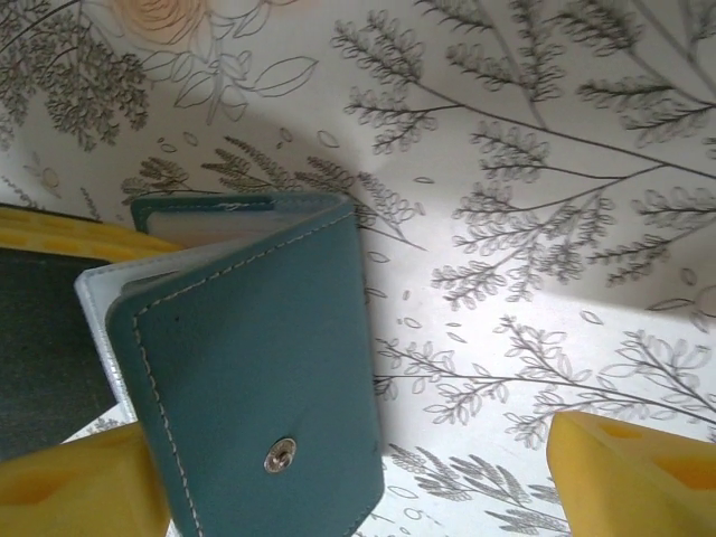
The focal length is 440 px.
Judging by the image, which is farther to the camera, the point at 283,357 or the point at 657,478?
the point at 283,357

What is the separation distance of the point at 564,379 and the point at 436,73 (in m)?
0.092

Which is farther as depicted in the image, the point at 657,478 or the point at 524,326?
the point at 524,326

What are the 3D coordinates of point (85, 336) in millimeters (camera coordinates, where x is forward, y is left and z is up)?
(104, 66, -16)

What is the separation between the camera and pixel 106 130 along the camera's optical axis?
5.86 inches

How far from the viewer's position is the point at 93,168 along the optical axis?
15.8 centimetres

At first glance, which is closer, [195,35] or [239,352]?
[239,352]

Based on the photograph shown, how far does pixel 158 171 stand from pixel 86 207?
0.139ft

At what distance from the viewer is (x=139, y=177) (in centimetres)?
15.2

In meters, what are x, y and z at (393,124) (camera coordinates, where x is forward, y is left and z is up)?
(0.115, -0.008, 0.038)

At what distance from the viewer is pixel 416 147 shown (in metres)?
0.115

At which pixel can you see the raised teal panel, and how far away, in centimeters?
[257,380], 9.7 centimeters

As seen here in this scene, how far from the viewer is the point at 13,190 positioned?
178 millimetres

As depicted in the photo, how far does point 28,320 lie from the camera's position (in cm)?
9.5

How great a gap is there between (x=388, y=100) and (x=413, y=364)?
8.1cm

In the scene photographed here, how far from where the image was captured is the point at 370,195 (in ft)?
0.410

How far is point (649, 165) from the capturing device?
3.88 inches
